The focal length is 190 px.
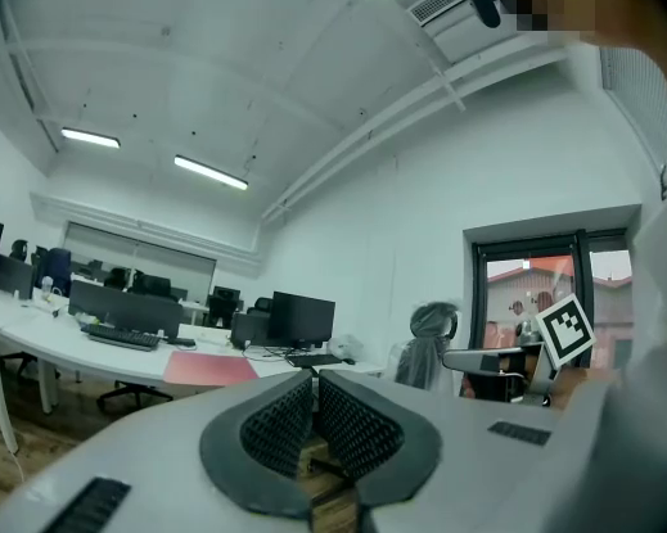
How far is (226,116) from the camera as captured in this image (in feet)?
6.876

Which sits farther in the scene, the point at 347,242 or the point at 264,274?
the point at 264,274

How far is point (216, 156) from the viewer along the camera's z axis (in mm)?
2854

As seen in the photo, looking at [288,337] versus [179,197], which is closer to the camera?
[288,337]

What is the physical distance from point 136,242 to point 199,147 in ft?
7.848

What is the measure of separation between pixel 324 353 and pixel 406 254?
1103mm

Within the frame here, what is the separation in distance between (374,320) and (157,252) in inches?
172.39

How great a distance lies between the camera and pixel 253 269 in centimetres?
436.3

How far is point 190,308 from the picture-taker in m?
2.882

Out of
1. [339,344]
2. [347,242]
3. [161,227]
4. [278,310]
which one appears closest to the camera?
[278,310]

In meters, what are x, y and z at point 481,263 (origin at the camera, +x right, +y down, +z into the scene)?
(1.124, -0.029, 1.308)

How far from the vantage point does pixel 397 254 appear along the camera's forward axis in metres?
1.631

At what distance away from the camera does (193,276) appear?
3.570m

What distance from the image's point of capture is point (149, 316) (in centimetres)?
91.0

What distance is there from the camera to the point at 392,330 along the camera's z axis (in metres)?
1.470

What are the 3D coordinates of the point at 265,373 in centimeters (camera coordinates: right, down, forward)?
(-36.1, 58.0, 92.1)

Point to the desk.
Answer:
[44,339]

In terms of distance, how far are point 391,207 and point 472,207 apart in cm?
75.6
